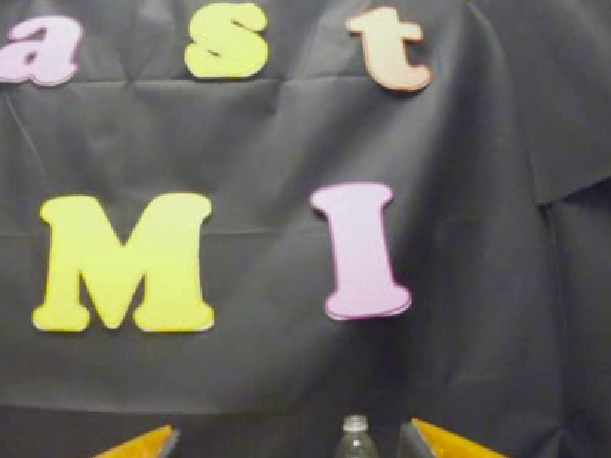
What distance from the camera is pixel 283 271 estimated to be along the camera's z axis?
0.89m

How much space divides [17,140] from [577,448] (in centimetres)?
141.4

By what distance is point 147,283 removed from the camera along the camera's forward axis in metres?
0.85

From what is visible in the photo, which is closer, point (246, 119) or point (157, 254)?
point (157, 254)

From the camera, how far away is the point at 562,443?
0.81m

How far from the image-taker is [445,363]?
2.876ft

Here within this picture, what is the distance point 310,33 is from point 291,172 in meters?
0.44

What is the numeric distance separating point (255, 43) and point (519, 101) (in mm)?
647

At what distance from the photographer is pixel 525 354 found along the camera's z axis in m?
0.87

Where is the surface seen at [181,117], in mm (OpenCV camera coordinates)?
(-262, -272, 966)

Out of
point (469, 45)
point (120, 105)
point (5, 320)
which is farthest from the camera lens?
point (469, 45)

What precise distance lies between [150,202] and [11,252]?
312mm

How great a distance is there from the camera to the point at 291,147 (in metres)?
0.97

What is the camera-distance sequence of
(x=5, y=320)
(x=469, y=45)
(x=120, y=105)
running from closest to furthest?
(x=5, y=320), (x=120, y=105), (x=469, y=45)

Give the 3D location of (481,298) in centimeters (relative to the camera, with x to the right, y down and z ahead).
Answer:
(35.8, 15.7, 90.5)

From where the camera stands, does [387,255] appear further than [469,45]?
No

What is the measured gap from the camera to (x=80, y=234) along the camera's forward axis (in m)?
0.86

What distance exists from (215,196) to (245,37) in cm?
46.1

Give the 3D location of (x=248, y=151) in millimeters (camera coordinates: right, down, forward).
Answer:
(-117, -182, 967)

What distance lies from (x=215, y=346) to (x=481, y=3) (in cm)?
122.9

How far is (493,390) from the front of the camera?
0.85 m

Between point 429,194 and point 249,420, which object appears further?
point 429,194

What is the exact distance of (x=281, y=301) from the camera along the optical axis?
870 mm
